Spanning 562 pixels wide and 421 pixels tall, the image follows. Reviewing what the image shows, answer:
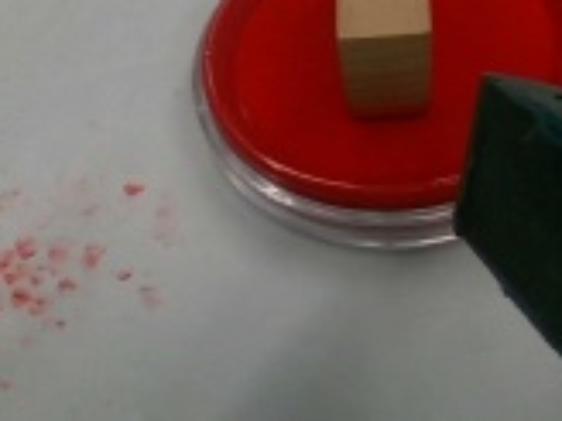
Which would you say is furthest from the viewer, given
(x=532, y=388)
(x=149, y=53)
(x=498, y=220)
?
(x=149, y=53)

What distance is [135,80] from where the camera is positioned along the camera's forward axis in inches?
6.91

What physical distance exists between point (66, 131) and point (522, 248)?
0.363 feet

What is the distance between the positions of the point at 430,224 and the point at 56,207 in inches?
3.11

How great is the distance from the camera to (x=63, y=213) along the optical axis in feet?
0.524

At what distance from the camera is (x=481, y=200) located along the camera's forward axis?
105 millimetres

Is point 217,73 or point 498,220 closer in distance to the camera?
point 498,220

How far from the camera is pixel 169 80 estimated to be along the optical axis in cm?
17.4

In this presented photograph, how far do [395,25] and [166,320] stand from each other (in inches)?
2.71

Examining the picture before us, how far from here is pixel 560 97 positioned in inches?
3.94

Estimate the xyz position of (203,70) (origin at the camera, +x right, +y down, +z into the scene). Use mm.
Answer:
(-16, -29, 154)

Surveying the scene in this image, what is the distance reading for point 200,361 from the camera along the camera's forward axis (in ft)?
0.459

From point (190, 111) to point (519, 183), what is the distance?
88 mm

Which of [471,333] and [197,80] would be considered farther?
[197,80]

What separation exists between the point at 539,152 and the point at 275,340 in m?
0.064

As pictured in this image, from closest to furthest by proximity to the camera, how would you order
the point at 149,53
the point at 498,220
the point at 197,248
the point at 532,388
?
the point at 498,220 < the point at 532,388 < the point at 197,248 < the point at 149,53

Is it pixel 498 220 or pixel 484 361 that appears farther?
pixel 484 361

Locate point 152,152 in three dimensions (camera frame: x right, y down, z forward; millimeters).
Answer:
(-29, -13, 164)

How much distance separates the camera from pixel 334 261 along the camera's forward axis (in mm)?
146

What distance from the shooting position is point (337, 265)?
0.146 m

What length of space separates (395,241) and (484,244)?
0.038m

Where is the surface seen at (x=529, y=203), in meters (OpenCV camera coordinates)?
(0.029, -0.001, 0.097)

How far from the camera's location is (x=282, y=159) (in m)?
0.142
